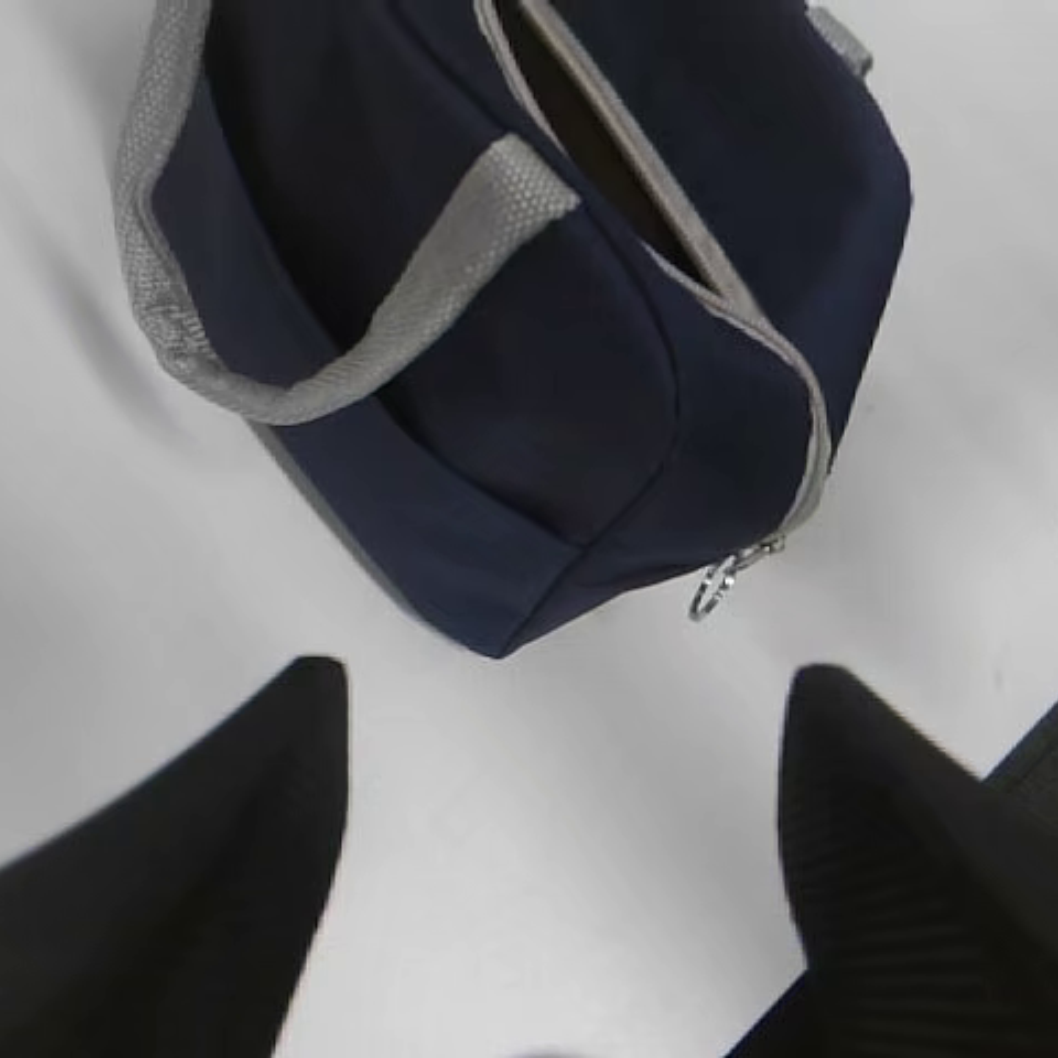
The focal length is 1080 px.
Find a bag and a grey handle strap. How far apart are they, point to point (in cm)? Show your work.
Bag: at (536, 265), depth ≈ 22.6 cm
Grey handle strap: at (510, 197), depth ≈ 21.8 cm
Offset across the image ≈ 1.3 cm
Depth offset = 22.6 - 21.8 = 0.8 cm
Distance = √(offset across the image² + depth offset²) = √(1.3² + 0.8²) = 1.5 cm
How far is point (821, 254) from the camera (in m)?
0.268
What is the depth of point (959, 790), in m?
0.091
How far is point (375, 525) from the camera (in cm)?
34.4
